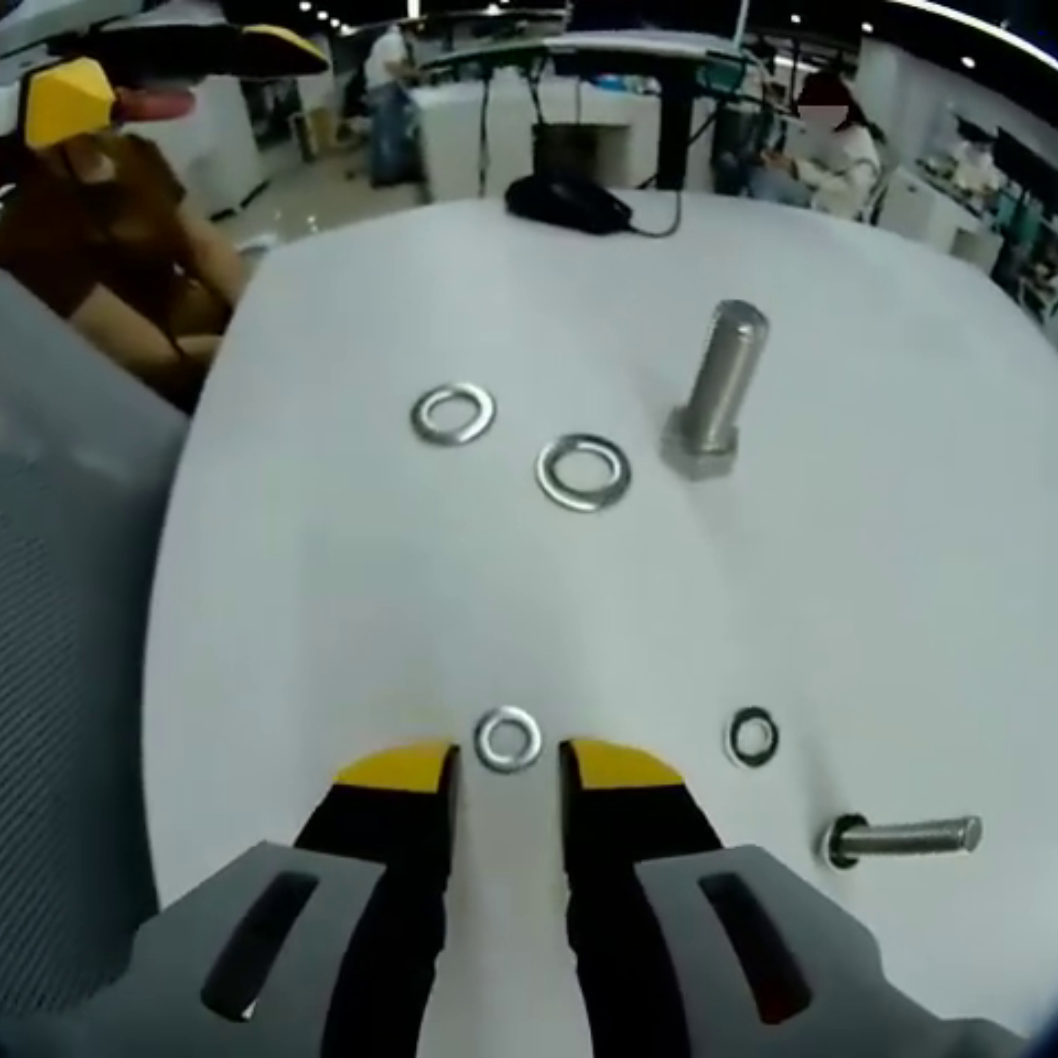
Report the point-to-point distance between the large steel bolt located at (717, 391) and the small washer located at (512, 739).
5.1 in

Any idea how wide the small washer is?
0.8 in

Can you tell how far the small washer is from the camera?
5.0 in

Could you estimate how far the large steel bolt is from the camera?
5.5 in

